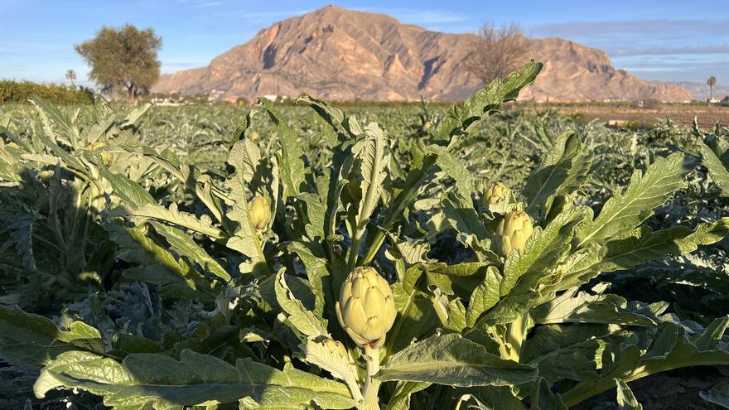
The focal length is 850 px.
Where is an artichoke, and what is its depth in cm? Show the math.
Pixel: (366, 307)
Endpoints: (362, 267), (369, 345)
Span in the image = √((369 - 362)² + (345 - 267)²) = 78 px
Actual span ≈ 9.6 cm
Depth = focal length × actual span / span in the image = 850 × 9.6 / 78 = 104.6 cm
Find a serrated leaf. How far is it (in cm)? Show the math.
Pixel: (453, 364)
Endpoints: (387, 360), (536, 370)
Span in the image = √((536 - 387)² + (370 - 360)²) = 149 px
Actual span ≈ 18.4 cm
Depth = focal length × actual span / span in the image = 850 × 18.4 / 149 = 105.0 cm
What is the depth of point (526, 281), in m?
1.047
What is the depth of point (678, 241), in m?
1.058
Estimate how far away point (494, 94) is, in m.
1.070
